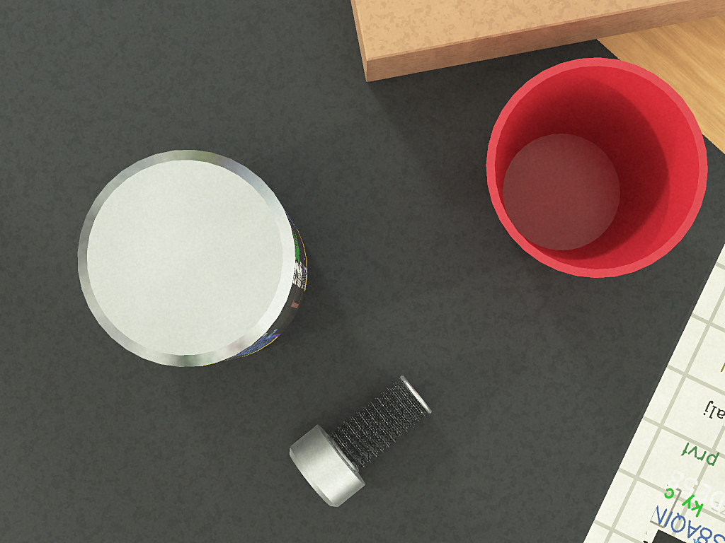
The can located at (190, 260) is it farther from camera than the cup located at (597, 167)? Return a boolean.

False

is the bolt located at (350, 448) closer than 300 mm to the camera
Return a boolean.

False

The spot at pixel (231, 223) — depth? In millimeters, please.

460

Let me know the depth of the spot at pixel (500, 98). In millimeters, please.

573

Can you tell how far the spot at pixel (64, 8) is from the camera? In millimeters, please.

574

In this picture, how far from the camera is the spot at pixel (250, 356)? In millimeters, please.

568

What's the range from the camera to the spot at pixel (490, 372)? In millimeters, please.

568

